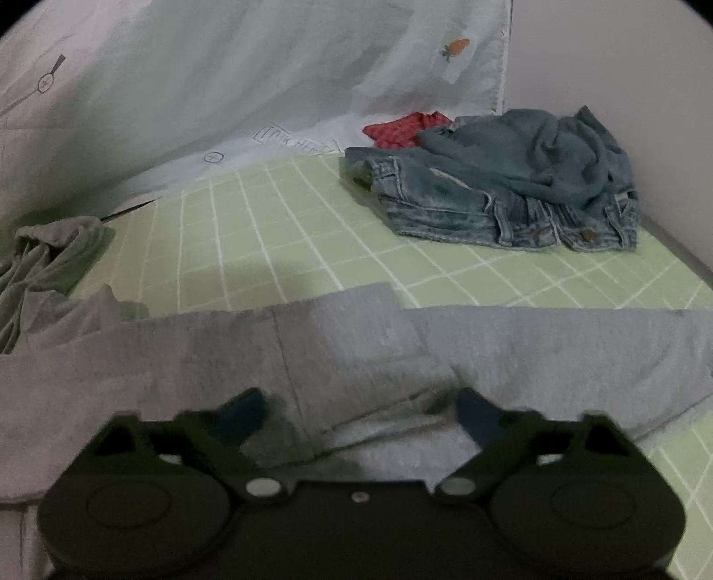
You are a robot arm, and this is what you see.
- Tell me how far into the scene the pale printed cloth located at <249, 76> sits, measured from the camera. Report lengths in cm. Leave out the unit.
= 33.2
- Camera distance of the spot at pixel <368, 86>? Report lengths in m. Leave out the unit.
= 0.426
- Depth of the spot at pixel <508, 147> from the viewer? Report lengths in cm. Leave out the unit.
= 37.9
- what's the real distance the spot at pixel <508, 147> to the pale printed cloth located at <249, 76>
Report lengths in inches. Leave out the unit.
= 13.9
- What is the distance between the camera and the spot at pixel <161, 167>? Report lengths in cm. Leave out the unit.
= 36.6
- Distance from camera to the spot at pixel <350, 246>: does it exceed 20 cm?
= Yes.
